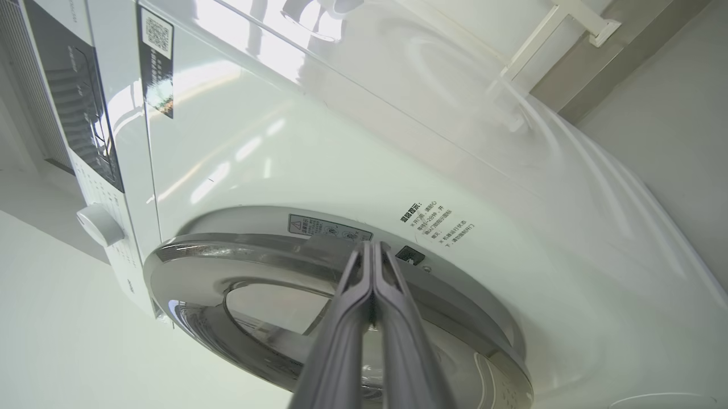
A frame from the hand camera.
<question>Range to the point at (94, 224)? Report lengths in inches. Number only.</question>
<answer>12.0</answer>
